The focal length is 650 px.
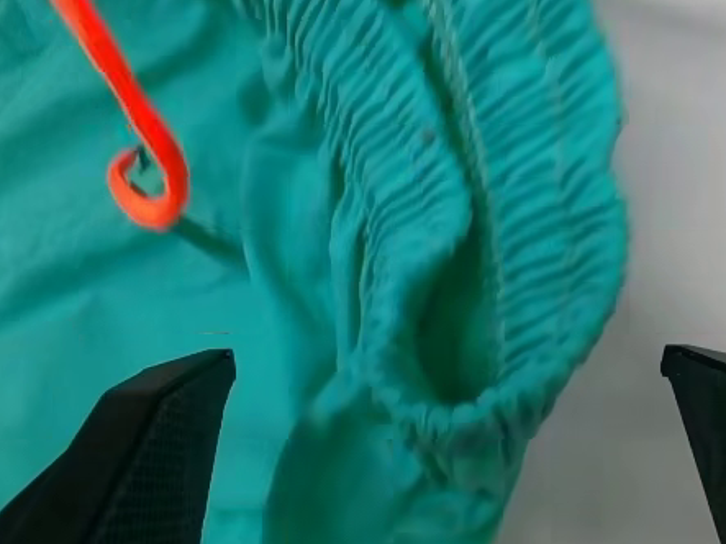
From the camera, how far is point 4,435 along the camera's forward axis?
156mm

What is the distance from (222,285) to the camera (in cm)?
15.0

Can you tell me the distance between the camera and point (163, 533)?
0.074 meters

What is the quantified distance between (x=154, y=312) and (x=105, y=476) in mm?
97

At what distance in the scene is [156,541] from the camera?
0.234ft

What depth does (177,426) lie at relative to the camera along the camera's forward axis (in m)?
0.078

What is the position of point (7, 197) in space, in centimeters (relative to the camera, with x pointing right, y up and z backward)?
(-9.9, 2.1, -18.3)

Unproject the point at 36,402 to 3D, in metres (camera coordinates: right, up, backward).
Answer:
(-0.079, -0.032, -0.157)

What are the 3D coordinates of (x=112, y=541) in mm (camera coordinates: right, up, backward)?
(-24, -26, -62)

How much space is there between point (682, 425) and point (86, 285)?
5.60 inches

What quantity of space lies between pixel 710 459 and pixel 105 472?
0.077 meters

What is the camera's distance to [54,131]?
0.183 metres

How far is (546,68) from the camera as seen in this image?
0.301 feet

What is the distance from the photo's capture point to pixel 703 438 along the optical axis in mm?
87

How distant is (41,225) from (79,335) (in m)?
0.034

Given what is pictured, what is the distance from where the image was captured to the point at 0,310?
173 mm
